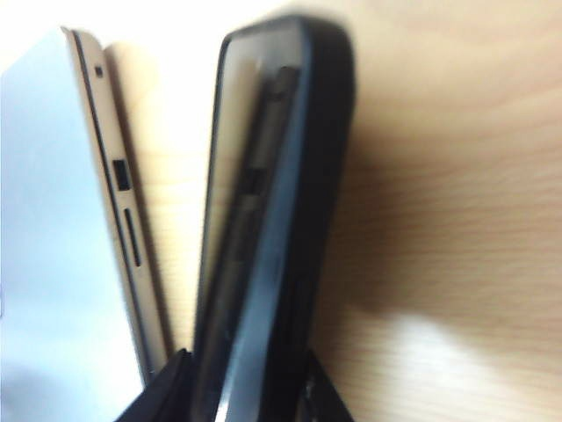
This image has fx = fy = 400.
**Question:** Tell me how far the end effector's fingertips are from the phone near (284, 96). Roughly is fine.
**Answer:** Approximately 0.06 m

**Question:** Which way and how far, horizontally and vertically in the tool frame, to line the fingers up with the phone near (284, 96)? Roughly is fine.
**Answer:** 0.01 m right, 0.06 m up

